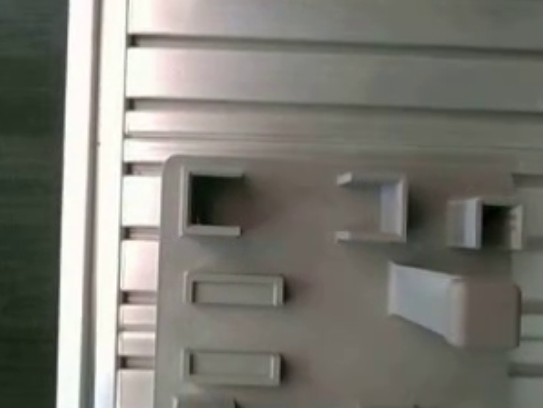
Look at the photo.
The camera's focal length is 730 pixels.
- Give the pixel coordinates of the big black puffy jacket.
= no big black puffy jacket visible
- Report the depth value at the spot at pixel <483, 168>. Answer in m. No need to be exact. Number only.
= 0.46
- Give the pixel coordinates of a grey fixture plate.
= <319, 346>
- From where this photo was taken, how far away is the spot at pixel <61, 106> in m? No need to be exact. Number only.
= 1.27
